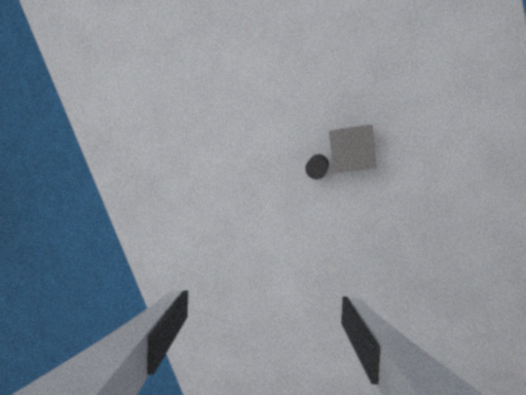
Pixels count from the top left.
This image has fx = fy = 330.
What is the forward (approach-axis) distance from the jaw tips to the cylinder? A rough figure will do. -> ~26 cm.
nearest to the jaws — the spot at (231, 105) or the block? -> The block.
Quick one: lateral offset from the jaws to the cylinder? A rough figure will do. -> Right: 6 cm.
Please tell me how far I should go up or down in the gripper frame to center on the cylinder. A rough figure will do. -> Up: 6 cm.
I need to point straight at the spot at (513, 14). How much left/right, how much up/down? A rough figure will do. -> Right: 26 cm / up: 22 cm.
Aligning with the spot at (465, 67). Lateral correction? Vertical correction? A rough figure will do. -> Right: 22 cm / up: 17 cm.
